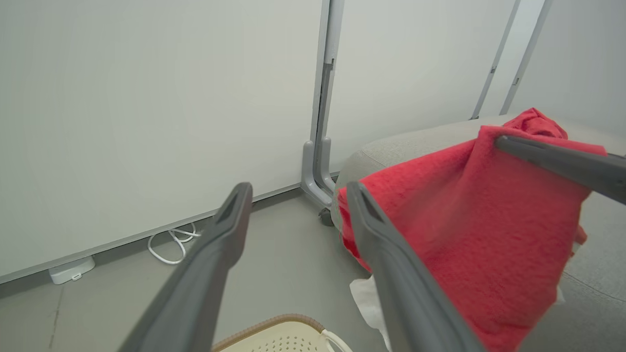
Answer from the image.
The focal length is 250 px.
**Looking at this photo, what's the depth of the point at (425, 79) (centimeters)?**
Roughly 106.0 cm from the viewpoint.

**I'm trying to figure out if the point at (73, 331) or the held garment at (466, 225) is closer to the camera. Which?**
The held garment at (466, 225), it seems.

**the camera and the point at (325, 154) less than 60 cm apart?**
no

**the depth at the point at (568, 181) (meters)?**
Somewhere near 0.158 m.

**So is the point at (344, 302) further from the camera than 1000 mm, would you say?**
no

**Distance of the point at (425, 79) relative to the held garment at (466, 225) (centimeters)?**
The distance is about 102.9 cm.

